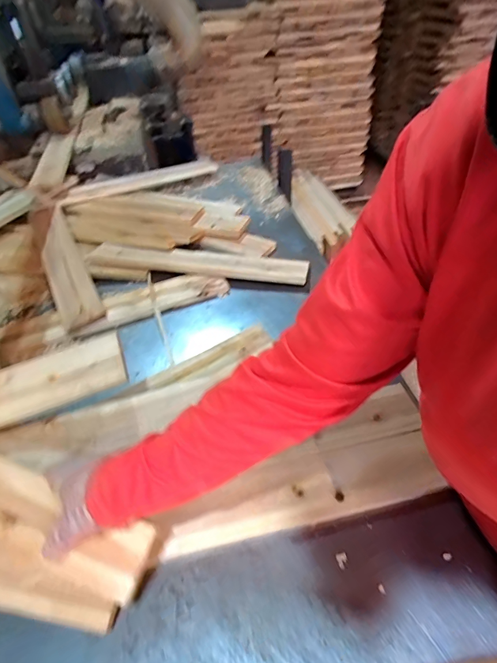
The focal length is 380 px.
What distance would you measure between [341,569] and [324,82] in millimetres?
2130

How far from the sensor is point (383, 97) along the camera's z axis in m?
2.420

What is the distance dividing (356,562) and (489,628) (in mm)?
135

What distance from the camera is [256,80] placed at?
1805 mm

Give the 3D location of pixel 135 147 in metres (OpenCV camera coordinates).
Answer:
(-0.378, -0.617, 1.257)

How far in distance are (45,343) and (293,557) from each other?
1.860 ft

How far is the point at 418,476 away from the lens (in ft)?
1.567

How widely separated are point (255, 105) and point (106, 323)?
1692 mm

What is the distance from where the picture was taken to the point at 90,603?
1.302 ft

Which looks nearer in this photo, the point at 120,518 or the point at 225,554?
the point at 120,518

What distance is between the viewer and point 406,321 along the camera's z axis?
242 millimetres

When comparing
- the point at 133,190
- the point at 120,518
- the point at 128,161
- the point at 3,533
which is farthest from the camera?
the point at 128,161

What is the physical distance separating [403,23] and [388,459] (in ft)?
8.652

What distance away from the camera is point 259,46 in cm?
172.6

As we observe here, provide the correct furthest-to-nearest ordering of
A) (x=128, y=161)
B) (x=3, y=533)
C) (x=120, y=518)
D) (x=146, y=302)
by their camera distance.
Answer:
1. (x=128, y=161)
2. (x=146, y=302)
3. (x=3, y=533)
4. (x=120, y=518)

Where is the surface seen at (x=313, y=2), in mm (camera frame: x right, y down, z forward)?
(290, -1459, 1661)

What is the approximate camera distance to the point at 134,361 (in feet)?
2.202

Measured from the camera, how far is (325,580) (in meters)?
0.422

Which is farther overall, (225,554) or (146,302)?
(146,302)

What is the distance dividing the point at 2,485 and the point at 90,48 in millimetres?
1857

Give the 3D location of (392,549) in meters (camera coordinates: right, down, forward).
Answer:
(0.169, 0.255, 0.438)

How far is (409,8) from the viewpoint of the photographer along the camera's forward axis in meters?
2.098

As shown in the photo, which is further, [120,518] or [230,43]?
[230,43]
